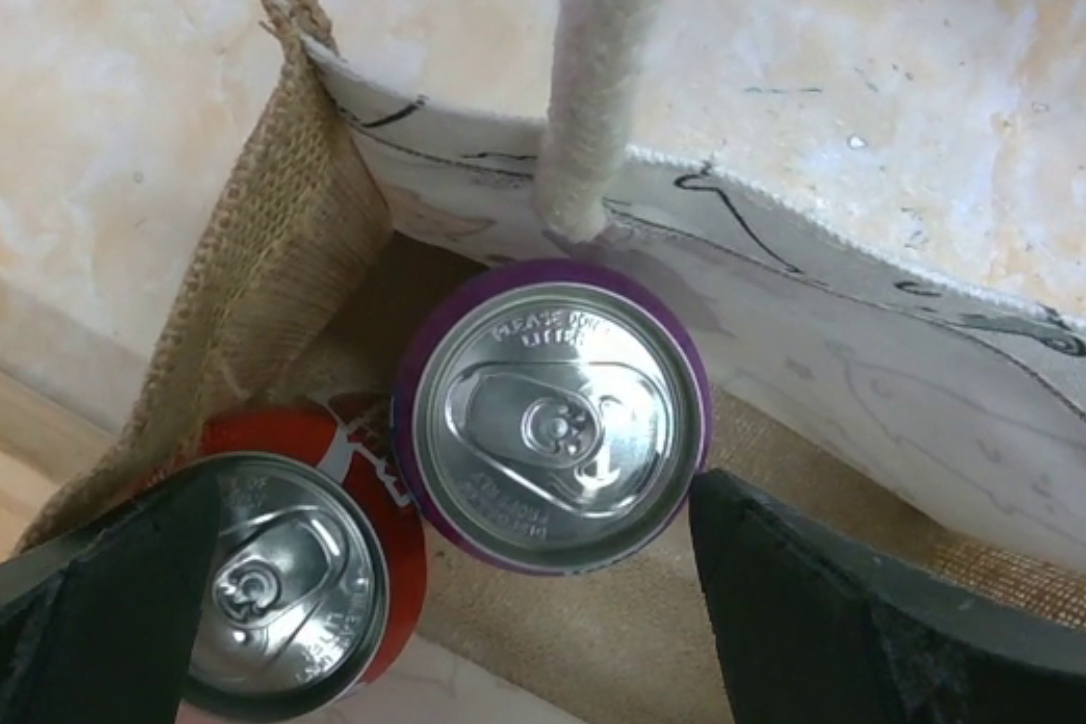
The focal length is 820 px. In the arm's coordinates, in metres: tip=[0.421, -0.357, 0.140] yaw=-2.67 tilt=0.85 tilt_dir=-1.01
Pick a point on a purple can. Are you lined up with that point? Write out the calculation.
Purple can: at (552, 402)
Where the gripper would land, going straight down: (457, 489)
Gap right in the picture ~ 0.018 m
Gap up in the picture ~ 0.017 m
Picture right, in the arm's axes = (cos(yaw), sin(yaw)) = (cos(-2.67), sin(-2.67)) = (-0.891, -0.454)
Picture up, in the arm's axes = (-sin(yaw), cos(yaw)) = (0.454, -0.891)
Move = gap right * picture right + gap up * picture up = 0.018 * (-0.891, -0.454) + 0.017 * (0.454, -0.891) = (-0.008, -0.023) m
Goal = tip + move = (0.421, -0.357) + (-0.008, -0.023) = (0.413, -0.380) m
Length of the move = sqrt((-0.008)**2 + (-0.023)**2) = 0.024 m
Lined up (within 0.02 m)? 0.024 >= 0.02, so no
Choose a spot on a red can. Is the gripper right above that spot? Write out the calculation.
Red can: at (335, 433)
Where the gripper would land, going straight down: (457, 489)
Gap right in the picture ~ -0.026 m
Gap up in the picture ~ 0.010 m
Picture right, in the arm's axes = (cos(yaw), sin(yaw)) = (cos(-2.67), sin(-2.67)) = (-0.891, -0.454)
Picture up, in the arm's axes = (-sin(yaw), cos(yaw)) = (0.454, -0.891)
Move = gap right * picture right + gap up * picture up = -0.026 * (-0.891, -0.454) + 0.010 * (0.454, -0.891) = (0.028, 0.003) m
Goal = tip + move = (0.421, -0.357) + (0.028, 0.003) = (0.449, -0.354) m
Length of the move = sqrt(0.028**2 + 0.003**2) = 0.028 m
Lined up (within 0.02 m)? 0.028 >= 0.02, so no
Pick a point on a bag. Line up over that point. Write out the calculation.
Bag: at (922, 408)
Where the gripper would land, going straight down: (457, 489)
Gap right in the picture ~ 0.099 m
Gap up in the picture ~ 0.014 m
Picture right, in the arm's axes = (cos(yaw), sin(yaw)) = (cos(-2.67), sin(-2.67)) = (-0.891, -0.454)
Picture up, in the arm's axes = (-sin(yaw), cos(yaw)) = (0.454, -0.891)
Move = gap right * picture right + gap up * picture up = 0.099 * (-0.891, -0.454) + 0.014 * (0.454, -0.891) = (-0.082, -0.057) m
Goal = tip + move = (0.421, -0.357) + (-0.082, -0.057) = (0.339, -0.414) m
Length of the move = sqrt((-0.082)**2 + (-0.057)**2) = 0.100 m
Already lined up (within 0.02 m)? 0.100 >= 0.02, so no
